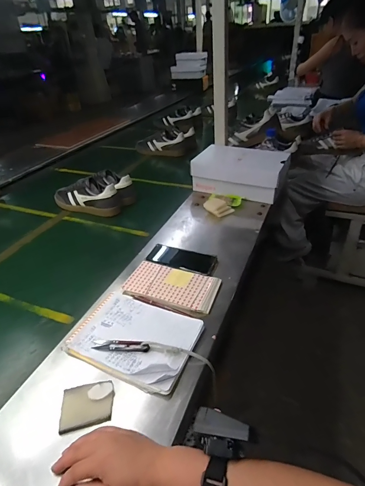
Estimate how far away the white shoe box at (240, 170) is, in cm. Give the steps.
Opposite edges: (190, 165), (280, 178)
True size ≈ 31.2 cm
Size in pixels = √((280 - 190)² + (178 - 165)²) = 91 px
Focal length ≈ 300 px
Distance from the camera = focal length · true size / size in pixels = 300 · 31.2 / 91 = 102.9 cm
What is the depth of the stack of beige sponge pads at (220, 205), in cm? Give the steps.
Opposite edges: (210, 196), (229, 214)
True size ≈ 8.1 cm
Size in pixels = √((229 - 210)² + (214 - 196)²) = 26 px
Distance from the camera = focal length · true size / size in pixels = 300 · 8.1 / 26 = 93.5 cm
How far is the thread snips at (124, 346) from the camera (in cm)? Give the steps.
Opposite edges: (91, 346), (150, 349)
True size ≈ 10.3 cm
Size in pixels = √((150 - 91)² + (349 - 346)²) = 59 px
Distance from the camera = focal length · true size / size in pixels = 300 · 10.3 / 59 = 52.4 cm
